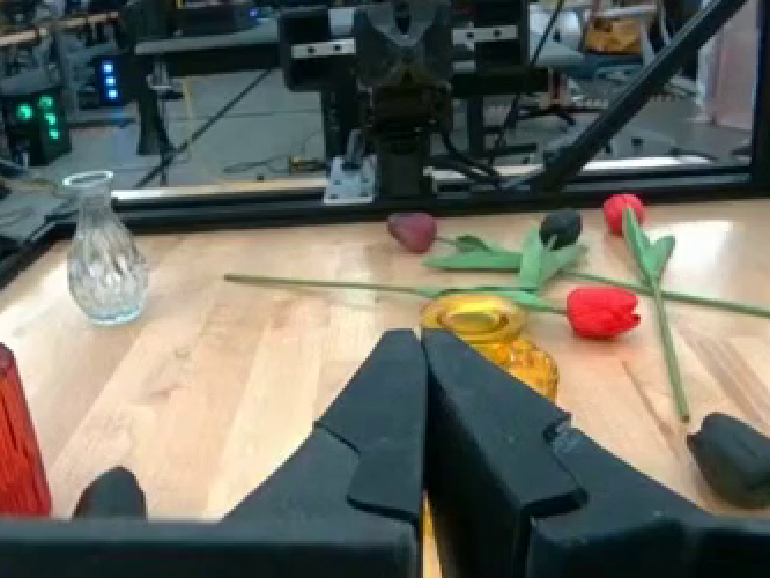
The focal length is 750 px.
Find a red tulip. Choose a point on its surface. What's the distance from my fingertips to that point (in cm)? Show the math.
Where the fingertips would meet: pixel (420, 378), depth ≈ 11.0 cm
Red tulip: pixel (600, 306), depth ≈ 48.9 cm
Forward = object depth − fingertip depth = 48.9 − 11.0 = 37.9 cm
Right of the fingertips ≈ 15.3 cm
Down from the fingertips ≈ 1.9 cm
Total distance = √(forward² + right² + down²) = √(37.9² + 15.3² + 1.9²) = 40.9 cm
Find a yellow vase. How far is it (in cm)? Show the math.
Position in the image: (479, 317)
Opposite edges: (441, 299), (553, 363)
Size in pixels = √((553 − 441)² + (363 − 299)²) = 129 px
Actual size ≈ 5.6 cm
Distance from the camera = focal length × actual size ÷ size in pixels = 750 × 5.6 ÷ 129 = 32.6 cm
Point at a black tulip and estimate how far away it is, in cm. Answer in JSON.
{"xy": [563, 220], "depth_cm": 63.6}
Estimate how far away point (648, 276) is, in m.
0.571
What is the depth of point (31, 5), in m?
5.105
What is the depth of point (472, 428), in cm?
7.6
